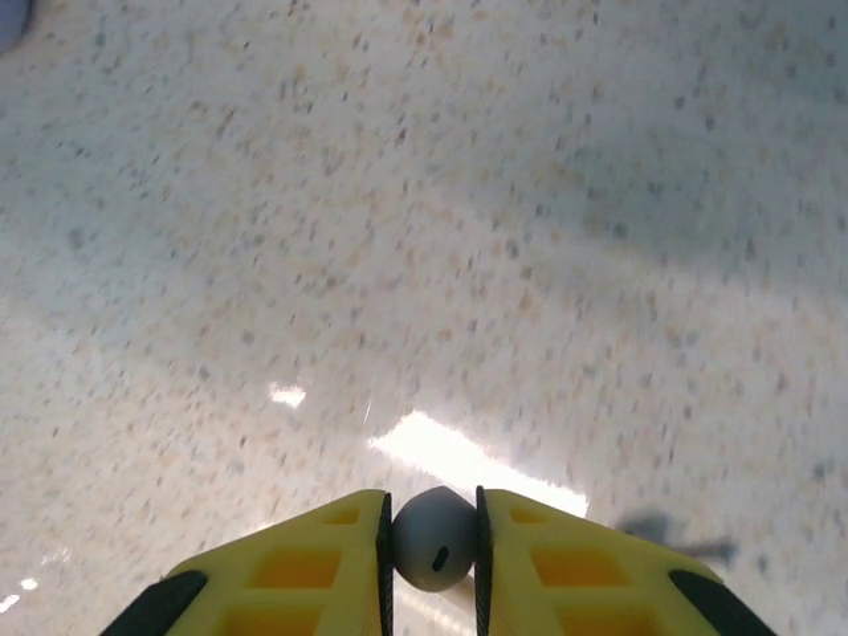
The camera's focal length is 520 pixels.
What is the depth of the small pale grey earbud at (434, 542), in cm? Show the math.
True size ≈ 1.6 cm
Opposite edges: (434, 488), (434, 591)
Size in pixels = 591 − 488 = 103 px
Distance = focal length × true size ÷ size in pixels = 520 × 1.6 ÷ 103 = 8.1 cm
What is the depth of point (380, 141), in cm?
14.9
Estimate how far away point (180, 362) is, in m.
0.20
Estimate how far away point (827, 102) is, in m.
0.11
